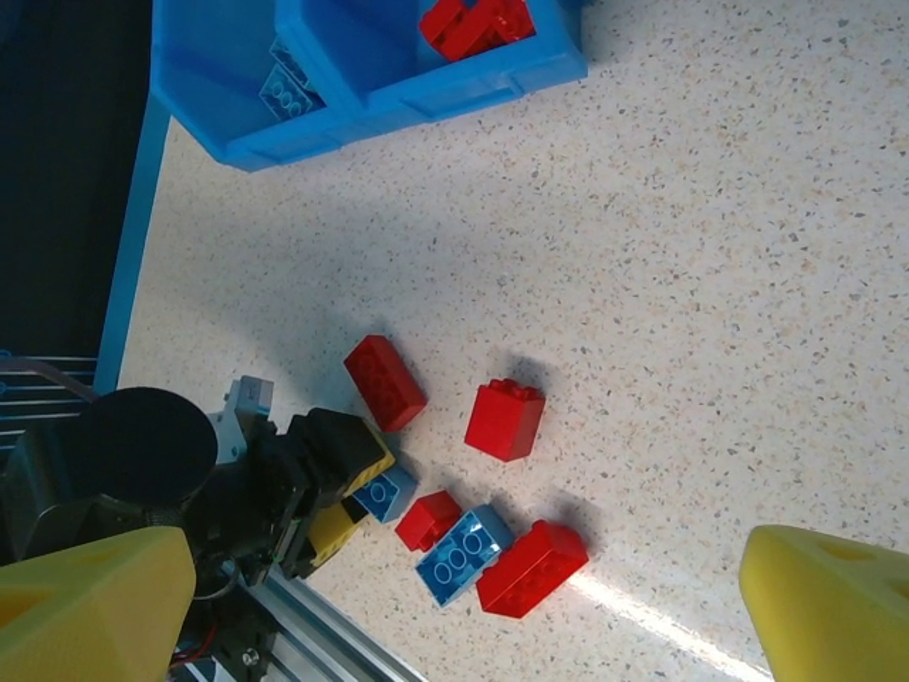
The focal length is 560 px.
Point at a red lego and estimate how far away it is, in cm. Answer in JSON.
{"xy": [544, 557], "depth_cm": 30.8}
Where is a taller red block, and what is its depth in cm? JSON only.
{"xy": [506, 415], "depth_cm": 32.8}
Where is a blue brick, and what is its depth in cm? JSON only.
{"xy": [477, 539], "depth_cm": 34.9}
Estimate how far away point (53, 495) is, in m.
0.202
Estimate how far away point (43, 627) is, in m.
0.062
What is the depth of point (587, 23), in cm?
34.2
